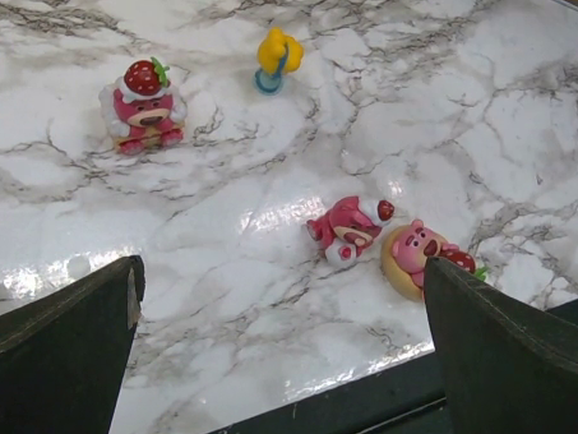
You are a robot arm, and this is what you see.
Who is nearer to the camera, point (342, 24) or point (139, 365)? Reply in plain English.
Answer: Checking point (342, 24) against point (139, 365), the one with less depth is point (139, 365).
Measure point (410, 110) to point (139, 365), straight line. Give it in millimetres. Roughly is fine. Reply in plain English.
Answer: From point (410, 110) to point (139, 365) it is 290 mm.
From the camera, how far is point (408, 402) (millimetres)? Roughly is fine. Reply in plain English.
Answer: Point (408, 402) has a depth from the camera of 368 mm.
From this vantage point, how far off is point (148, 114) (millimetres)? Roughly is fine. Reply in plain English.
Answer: In camera coordinates, point (148, 114) has a depth of 313 mm.
